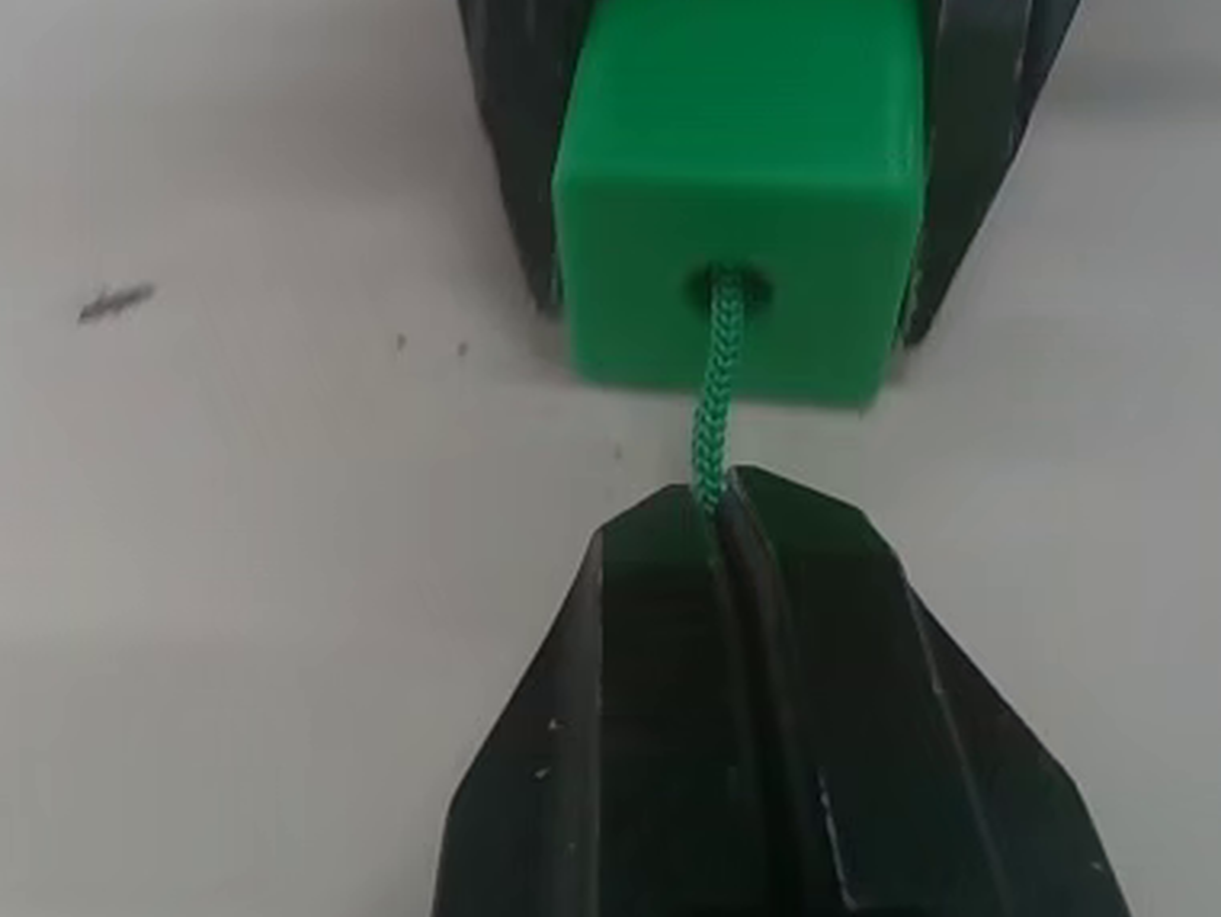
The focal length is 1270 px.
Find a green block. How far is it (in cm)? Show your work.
Pixel: (741, 133)
Opposite edges: (559, 168), (921, 181)
Apparent size = √((921 − 559)² + (181 − 168)²) = 362 px
Actual size ≈ 2.7 cm
Depth = focal length × actual size / apparent size = 1270 × 2.7 / 362 = 9.5 cm
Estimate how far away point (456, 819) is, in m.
0.066
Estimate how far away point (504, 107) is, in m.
0.107
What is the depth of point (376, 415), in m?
0.116
